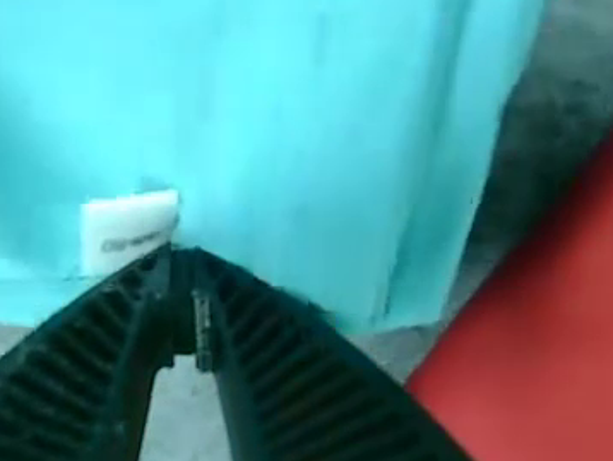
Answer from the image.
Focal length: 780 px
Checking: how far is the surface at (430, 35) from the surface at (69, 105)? 2.3 in
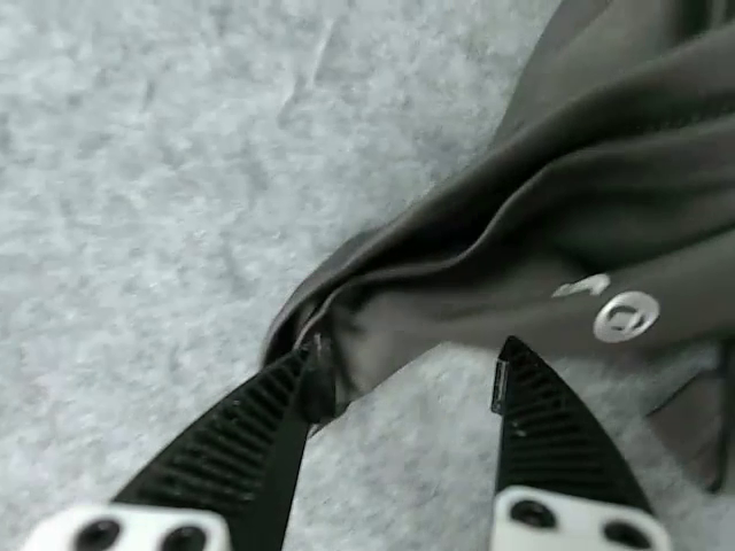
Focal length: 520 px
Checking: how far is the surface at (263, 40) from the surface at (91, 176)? 2.7 in
